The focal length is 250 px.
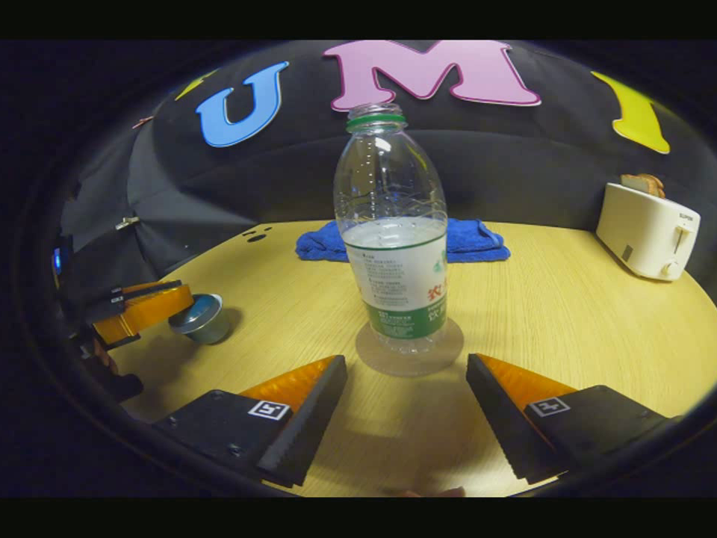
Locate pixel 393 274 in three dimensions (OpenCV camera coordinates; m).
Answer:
(0.021, 0.003, 0.146)

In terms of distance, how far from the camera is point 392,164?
0.122 metres

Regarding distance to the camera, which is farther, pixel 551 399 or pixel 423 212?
pixel 423 212

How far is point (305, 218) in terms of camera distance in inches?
26.77

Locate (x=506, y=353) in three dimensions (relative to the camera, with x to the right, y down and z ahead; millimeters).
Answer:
(125, 80, 172)

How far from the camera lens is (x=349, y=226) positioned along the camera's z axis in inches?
5.60

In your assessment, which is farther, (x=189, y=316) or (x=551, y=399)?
(x=189, y=316)

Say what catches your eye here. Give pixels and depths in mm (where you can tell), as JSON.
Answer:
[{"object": "teacup", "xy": [202, 319], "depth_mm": 228}, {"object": "coaster", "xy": [408, 357], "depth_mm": 188}, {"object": "water bottle", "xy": [393, 232]}]

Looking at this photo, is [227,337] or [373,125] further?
[227,337]

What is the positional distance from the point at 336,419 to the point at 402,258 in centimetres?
13.7

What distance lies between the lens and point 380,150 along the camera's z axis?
0.122m

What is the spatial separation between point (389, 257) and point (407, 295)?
0.032 m

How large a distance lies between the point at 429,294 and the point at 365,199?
0.080m

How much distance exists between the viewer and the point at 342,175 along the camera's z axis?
134mm

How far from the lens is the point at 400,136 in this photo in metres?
0.123

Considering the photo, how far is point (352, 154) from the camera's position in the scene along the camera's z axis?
0.128 m

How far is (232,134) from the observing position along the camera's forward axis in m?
0.514

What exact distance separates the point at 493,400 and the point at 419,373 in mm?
89
